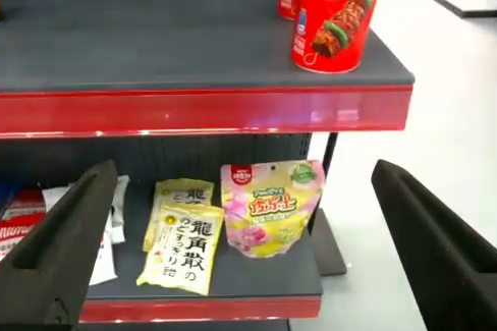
Check whether the yellow bag at 178,268 measures more than 5 centimetres from side to side. (Y/N)
Y

The yellow bag at 178,268 is how far from the camera (centimetres)? Leave out the unit.
63.4

